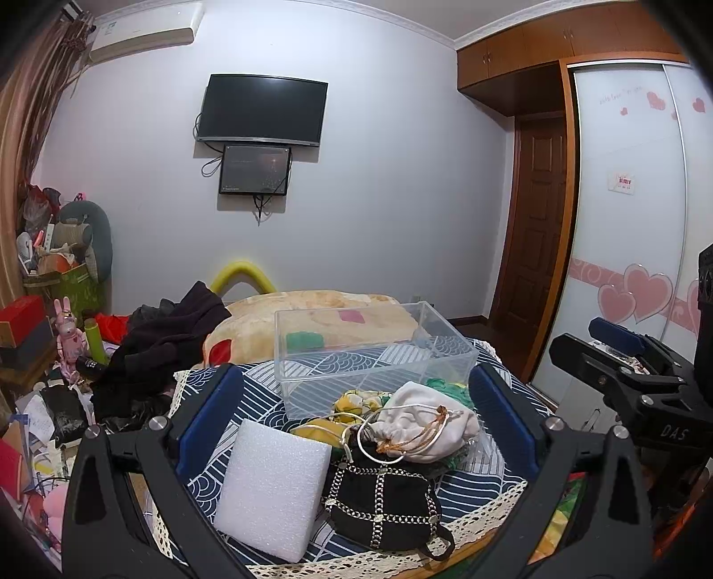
Camera-to-spot at [436, 163] range (cm)?
177 centimetres

How much farther away does the spot at [251, 221] sit than the spot at [294, 498] (cm)?
132 centimetres

Need the farther of the spot at [290, 57] and the spot at [456, 347] from the camera.
the spot at [290, 57]

What depth would a depth sensor at the camera report for the spot at [559, 286] (cm)?
112 centimetres

is the spot at [128, 270] closer than 200 centimetres to the camera
yes

I want to know how far the spot at [436, 163] is from the spot at [251, 221]. Report lengths in cm.
132 centimetres

Q: distance between the spot at [290, 57] and the spot at [456, 347] (cm)?
180 centimetres

